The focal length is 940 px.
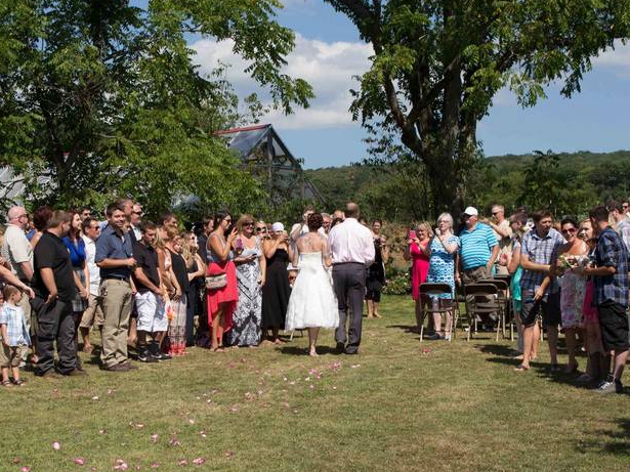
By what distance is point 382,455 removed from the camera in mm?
7458

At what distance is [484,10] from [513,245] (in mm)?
8834

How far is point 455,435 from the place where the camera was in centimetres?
813

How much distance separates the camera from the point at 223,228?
13.6 meters

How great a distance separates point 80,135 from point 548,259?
1173cm

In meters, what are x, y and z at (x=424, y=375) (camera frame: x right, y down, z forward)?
(1.30, 1.66, 11.28)

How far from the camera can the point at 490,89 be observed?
2101cm

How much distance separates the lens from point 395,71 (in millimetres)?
22282

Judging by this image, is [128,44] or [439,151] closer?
[128,44]

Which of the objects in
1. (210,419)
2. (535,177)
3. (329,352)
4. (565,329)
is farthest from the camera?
(535,177)

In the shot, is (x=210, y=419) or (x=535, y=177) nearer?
(x=210, y=419)

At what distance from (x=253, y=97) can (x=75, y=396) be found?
27746mm

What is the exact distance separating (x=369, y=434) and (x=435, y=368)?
3.78m

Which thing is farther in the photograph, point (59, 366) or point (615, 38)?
point (615, 38)

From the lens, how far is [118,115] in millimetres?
19897

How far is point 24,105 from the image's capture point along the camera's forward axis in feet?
63.8

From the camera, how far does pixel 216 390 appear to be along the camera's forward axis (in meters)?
10.3

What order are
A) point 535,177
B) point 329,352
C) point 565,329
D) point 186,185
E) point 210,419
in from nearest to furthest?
point 210,419, point 565,329, point 329,352, point 186,185, point 535,177

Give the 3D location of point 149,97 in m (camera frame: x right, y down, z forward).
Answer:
(-3.47, -2.90, 19.68)

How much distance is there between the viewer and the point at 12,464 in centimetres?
705

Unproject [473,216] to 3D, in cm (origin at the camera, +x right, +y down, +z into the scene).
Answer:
(246, -30, 1482)

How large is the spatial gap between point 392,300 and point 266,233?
8217mm

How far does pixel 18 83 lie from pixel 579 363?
1264cm
